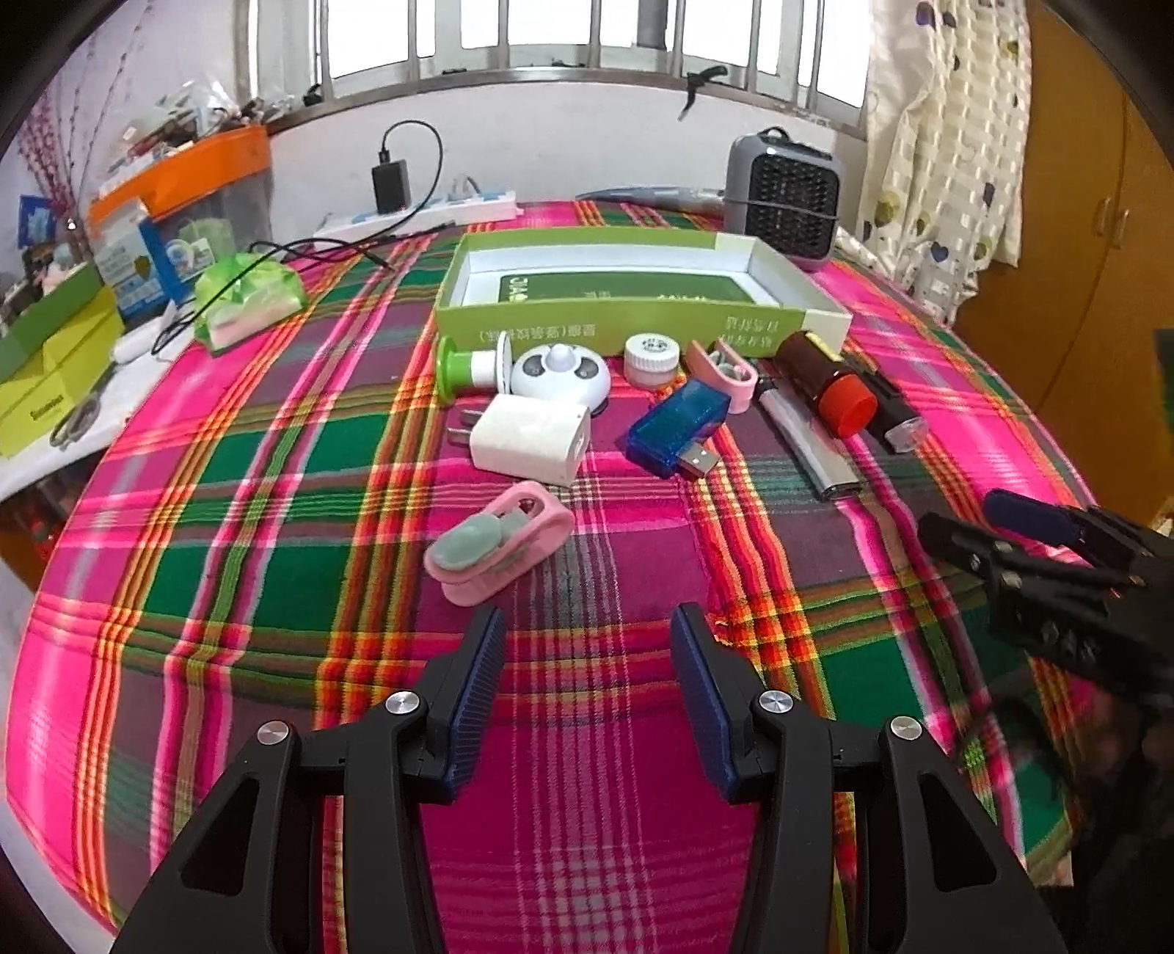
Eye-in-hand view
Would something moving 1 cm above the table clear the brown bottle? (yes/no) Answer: no
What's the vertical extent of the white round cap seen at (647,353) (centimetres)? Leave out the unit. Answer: 1.9
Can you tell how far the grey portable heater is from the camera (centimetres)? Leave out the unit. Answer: 30.8
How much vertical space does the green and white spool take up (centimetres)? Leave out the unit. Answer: 3.1
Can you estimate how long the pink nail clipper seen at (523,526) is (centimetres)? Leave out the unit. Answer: 4.4
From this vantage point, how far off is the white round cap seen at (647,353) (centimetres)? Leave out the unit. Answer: 20.5
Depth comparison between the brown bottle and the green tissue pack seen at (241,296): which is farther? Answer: green tissue pack
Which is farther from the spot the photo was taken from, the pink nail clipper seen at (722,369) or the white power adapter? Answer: pink nail clipper
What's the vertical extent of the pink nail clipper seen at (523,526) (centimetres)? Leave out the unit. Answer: 2.2
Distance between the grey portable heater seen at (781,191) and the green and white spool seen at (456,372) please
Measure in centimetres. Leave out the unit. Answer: 34.0
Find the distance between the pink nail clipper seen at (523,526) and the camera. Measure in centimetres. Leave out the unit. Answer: 13.5
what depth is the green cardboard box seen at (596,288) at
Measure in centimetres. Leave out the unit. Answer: 29.3
